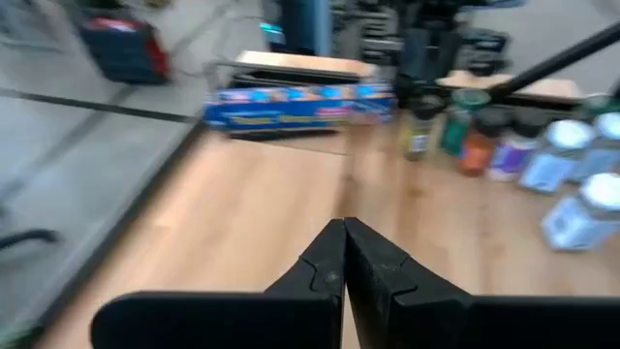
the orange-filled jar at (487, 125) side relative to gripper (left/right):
right
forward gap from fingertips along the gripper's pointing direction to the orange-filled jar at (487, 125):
340 millimeters
